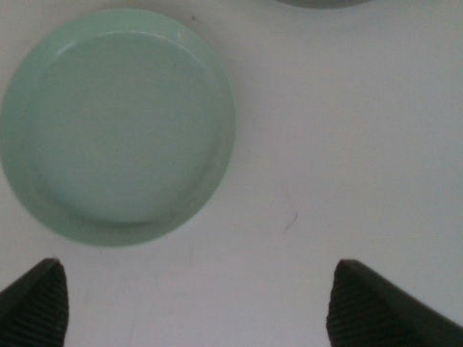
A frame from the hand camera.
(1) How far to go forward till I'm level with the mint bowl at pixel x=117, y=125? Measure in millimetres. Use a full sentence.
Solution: To be level with the mint bowl at pixel x=117, y=125, the gripper must still advance 243 millimetres.
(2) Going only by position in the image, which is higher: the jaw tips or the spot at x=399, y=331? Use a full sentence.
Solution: In the image, the jaw tips appear higher than the spot at x=399, y=331.
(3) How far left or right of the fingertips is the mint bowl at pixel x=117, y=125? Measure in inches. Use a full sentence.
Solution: To line the gripper up with the mint bowl at pixel x=117, y=125, it needs to move 2.1 inches to the left.
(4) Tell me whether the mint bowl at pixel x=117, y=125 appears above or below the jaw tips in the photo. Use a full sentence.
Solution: In the photo, the mint bowl at pixel x=117, y=125 is above the jaw tips.
